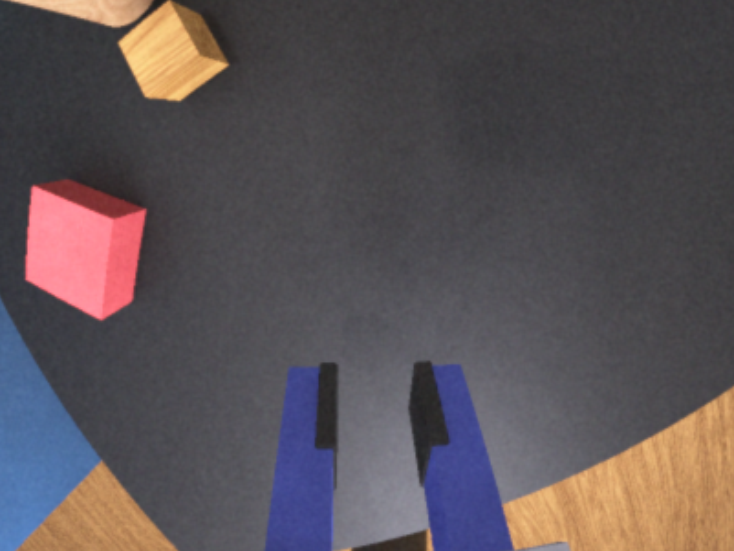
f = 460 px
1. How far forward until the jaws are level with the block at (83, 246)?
About 4.0cm along the axis.
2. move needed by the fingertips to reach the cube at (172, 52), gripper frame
You'd move 6.5cm to the left, 9.3cm up and 4.6cm forward.
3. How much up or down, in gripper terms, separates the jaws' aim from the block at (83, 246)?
Move 2.5cm up.
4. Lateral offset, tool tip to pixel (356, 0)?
Looks like 0.6cm to the left.
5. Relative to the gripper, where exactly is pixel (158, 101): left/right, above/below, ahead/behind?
8.1cm to the left, 7.4cm up and 6.9cm forward in the gripper frame.
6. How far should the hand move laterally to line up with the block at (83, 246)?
That's 10.8cm to the left.
